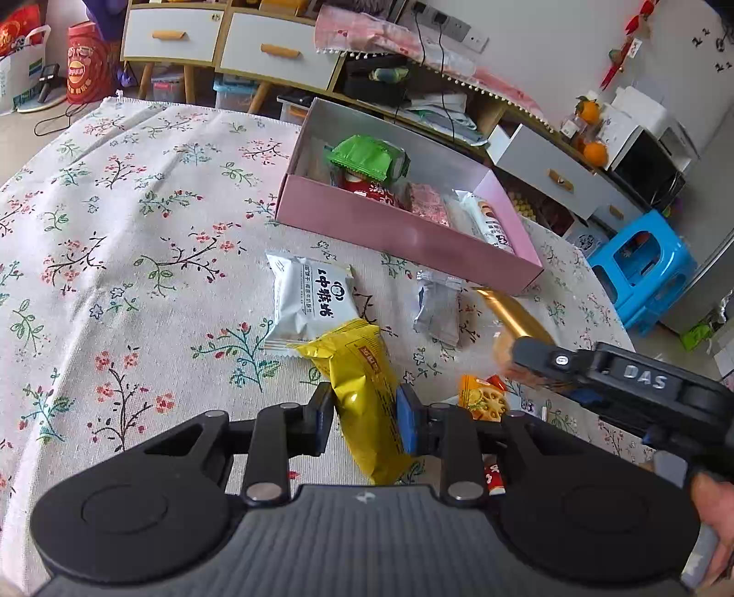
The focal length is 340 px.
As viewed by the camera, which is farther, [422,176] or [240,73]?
[240,73]

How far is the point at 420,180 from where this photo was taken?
380 millimetres

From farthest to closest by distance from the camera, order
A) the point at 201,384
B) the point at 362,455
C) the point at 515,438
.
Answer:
the point at 201,384 → the point at 362,455 → the point at 515,438

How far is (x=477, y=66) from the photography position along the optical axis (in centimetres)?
82.1

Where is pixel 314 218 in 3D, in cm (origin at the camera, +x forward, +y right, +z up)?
(23.9, -3.5, 6.7)

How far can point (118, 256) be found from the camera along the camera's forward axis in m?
0.172

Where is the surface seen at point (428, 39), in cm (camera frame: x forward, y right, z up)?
(77.6, 19.6, 82.0)

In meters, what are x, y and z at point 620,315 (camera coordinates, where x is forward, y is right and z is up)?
(1.039, 0.981, -0.016)

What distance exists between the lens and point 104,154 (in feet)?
0.719

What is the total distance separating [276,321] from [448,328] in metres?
0.118

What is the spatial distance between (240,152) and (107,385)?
240 mm

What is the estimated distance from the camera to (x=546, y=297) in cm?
33.6

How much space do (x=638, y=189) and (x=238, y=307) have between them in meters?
1.497

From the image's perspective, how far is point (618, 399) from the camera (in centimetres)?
11.2

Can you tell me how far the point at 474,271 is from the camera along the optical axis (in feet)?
0.934

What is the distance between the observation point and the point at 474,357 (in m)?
0.239

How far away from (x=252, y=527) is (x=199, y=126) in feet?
1.189

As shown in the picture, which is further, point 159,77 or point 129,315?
point 159,77

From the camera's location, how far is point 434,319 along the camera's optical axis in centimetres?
23.0

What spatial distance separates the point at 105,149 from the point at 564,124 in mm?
1284

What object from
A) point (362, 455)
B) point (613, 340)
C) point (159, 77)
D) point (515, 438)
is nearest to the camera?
point (515, 438)

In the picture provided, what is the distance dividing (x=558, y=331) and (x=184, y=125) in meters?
0.442

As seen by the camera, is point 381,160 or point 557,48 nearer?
point 381,160
